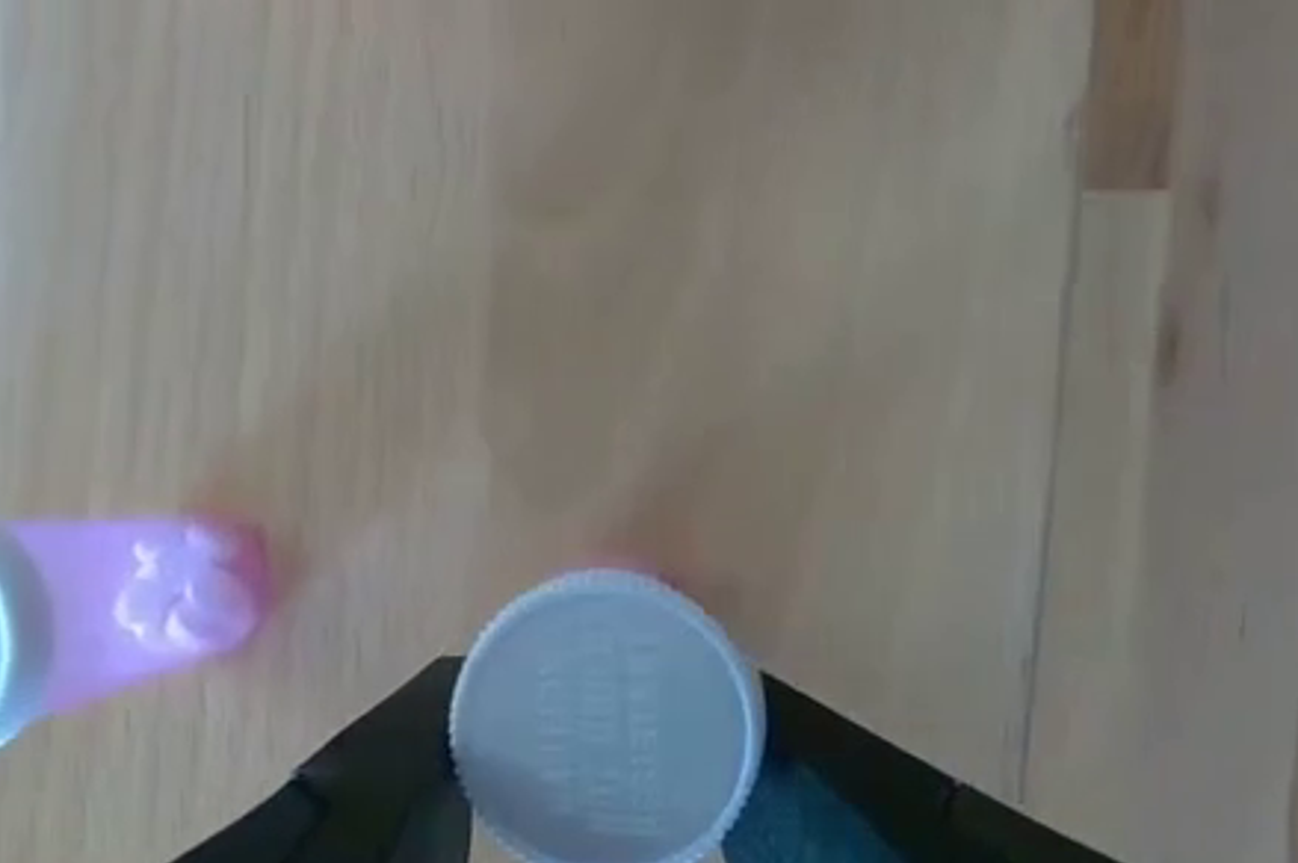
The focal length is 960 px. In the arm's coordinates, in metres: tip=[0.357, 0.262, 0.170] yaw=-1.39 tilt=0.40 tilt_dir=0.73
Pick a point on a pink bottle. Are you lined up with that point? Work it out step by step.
Pink bottle: pixel (604, 728)
Where the gripper would land: (609, 706)
Error right in the picture ≈ 0.003 m
Error up in the picture ≈ 0.004 m
Picture right, in the arm's axes = (cos(yaw), sin(yaw)) = (cos(-1.39), sin(-1.39)) = (0.180, -0.984)
Picture up, in the arm's axes = (-sin(yaw), cos(yaw)) = (0.984, 0.180)
Move = error right · picture right + error up · picture up = 0.003 · (0.180, -0.984) + 0.004 · (0.984, 0.180) = (0.004, -0.002) m
Goal = tip + move = (0.357, 0.262) + (0.004, -0.002) = (0.361, 0.260) m
Length of the move = √(0.004² + (-0.002)²) = 0.004 m
Lined up (within 0.02 m)? 0.004 < 0.02, so yes
